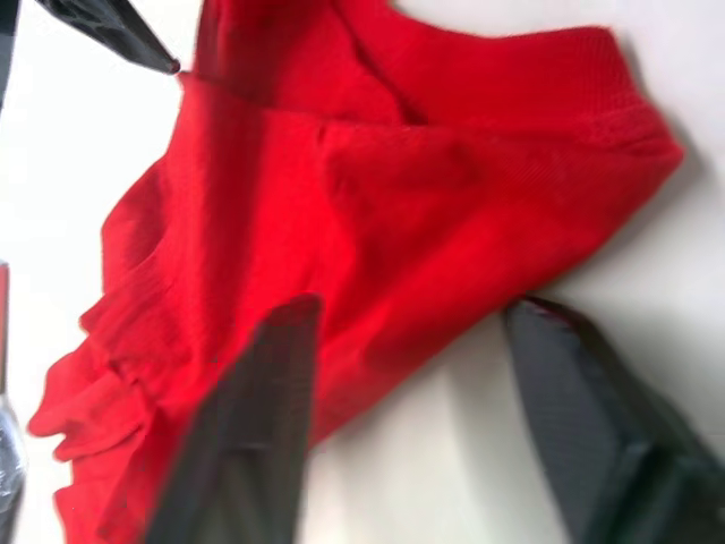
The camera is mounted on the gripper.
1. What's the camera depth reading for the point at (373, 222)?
10.4 cm
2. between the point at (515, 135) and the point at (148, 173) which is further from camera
the point at (148, 173)
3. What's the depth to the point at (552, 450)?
7.5 cm
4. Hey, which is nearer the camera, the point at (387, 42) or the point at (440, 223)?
the point at (440, 223)
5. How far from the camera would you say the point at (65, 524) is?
21.5 cm
